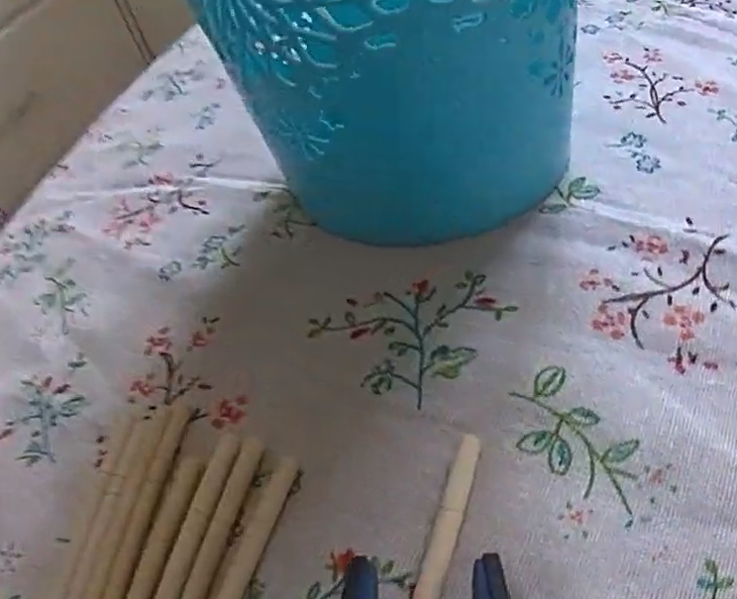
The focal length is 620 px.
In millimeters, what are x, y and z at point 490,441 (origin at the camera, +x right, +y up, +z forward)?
(29, -33, 142)

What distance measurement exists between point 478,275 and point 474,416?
4.8cm

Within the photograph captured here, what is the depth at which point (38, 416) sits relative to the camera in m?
0.190

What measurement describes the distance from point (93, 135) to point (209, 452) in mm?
242

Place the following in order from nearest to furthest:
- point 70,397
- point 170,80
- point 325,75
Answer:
1. point 325,75
2. point 70,397
3. point 170,80

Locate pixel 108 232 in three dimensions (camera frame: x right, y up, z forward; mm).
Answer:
(-111, 32, 251)

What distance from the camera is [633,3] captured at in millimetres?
286

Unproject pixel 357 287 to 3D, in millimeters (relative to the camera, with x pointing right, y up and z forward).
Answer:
(-3, 4, 189)

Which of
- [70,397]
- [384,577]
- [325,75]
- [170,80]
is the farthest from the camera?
[170,80]

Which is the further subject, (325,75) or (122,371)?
(122,371)

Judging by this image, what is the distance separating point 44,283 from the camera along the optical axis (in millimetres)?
242

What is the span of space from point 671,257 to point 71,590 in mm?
194

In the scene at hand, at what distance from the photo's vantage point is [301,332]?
0.183 m

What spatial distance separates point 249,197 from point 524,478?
6.11 inches

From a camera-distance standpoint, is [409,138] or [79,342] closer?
[409,138]

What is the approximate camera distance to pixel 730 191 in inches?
7.10

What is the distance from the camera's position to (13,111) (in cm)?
110.5

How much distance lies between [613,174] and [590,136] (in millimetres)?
24

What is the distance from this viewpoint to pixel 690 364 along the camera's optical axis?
14.2 cm

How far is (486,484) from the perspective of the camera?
0.441 feet

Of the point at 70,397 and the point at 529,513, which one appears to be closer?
the point at 529,513

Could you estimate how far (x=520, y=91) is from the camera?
160 millimetres

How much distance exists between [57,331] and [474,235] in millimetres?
157
